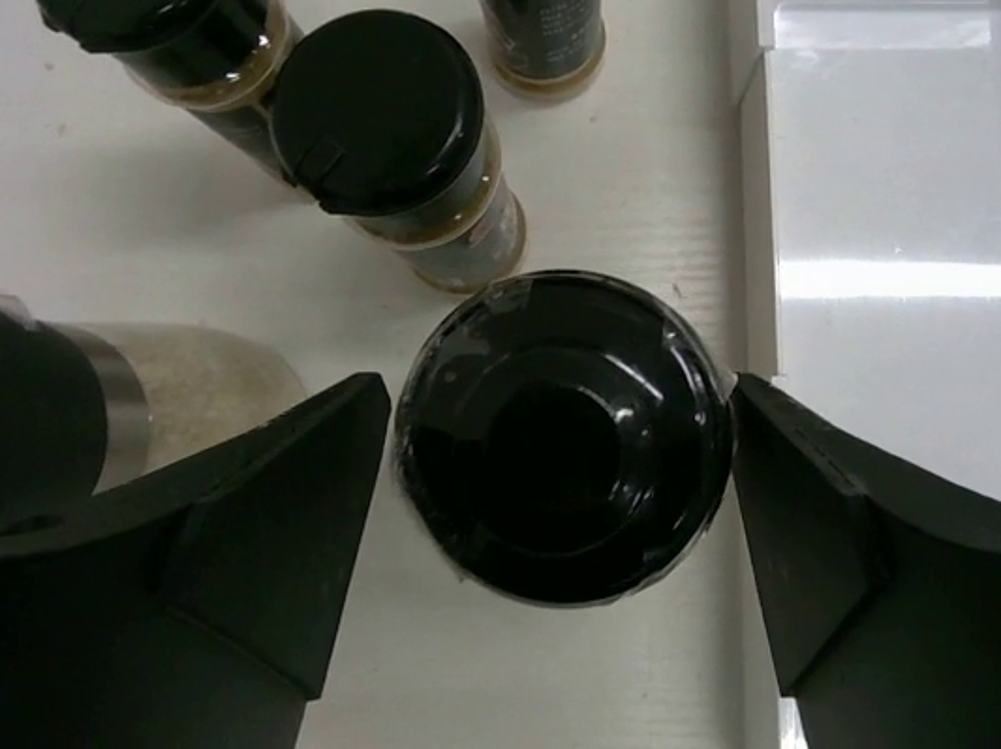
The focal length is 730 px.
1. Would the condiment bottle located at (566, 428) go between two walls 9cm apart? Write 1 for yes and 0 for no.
1
